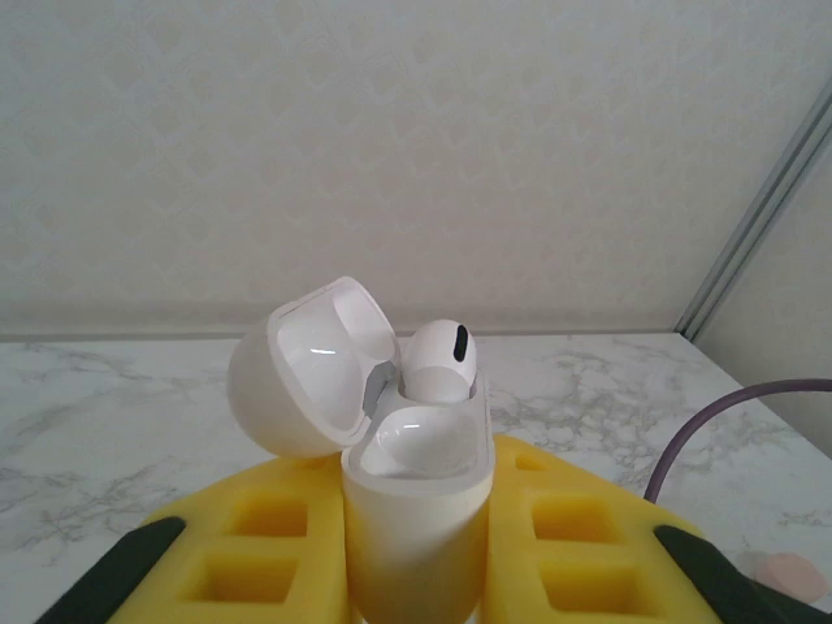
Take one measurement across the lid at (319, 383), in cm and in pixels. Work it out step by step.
Physical span ≈ 2.2 cm
Edges: (280, 307), (350, 445)
Apparent span = √((350 − 280)² + (445 − 307)²) = 155 px
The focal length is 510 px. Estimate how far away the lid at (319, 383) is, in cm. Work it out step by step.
Distance = focal length × physical span / apparent span = 510 × 2.2 / 155 = 7.2 cm
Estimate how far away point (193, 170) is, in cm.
48.5
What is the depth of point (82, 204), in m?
0.471
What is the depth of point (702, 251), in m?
0.832
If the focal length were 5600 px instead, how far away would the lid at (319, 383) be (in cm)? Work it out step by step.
Distance = focal length × physical span / apparent span = 5600 × 2.2 / 155 = 79.5 cm
